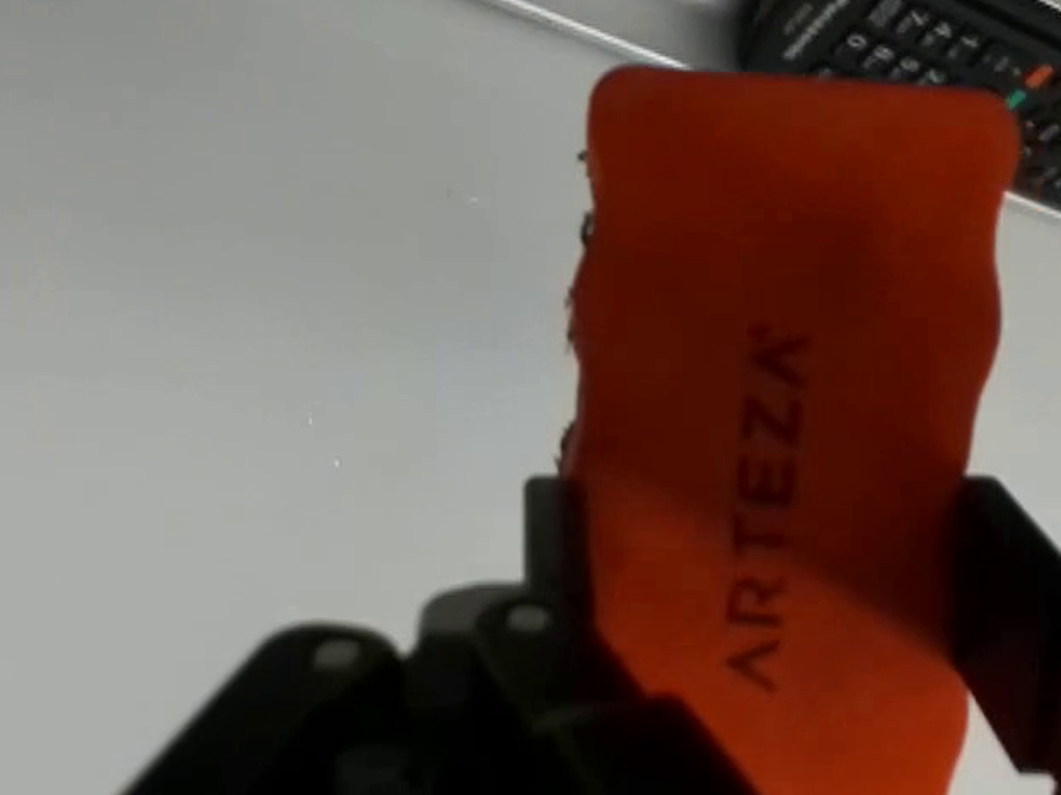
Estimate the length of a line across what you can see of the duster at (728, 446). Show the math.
Actual span ~ 4.9 cm
Opposite edges: (574, 435), (963, 465)
Span in pixels = sqrt((963 - 574)**2 + (465 - 435)**2) = 390 px
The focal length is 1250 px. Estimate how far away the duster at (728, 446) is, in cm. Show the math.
Depth = focal length * actual span / span in pixels = 1250 * 4.9 / 390 = 15.7 cm
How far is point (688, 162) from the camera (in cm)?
15.5
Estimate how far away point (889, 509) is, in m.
0.156
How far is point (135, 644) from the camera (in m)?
0.337
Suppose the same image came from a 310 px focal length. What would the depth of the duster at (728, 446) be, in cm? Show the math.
Depth = focal length * actual span / span in pixels = 310 * 4.9 / 390 = 3.9 cm
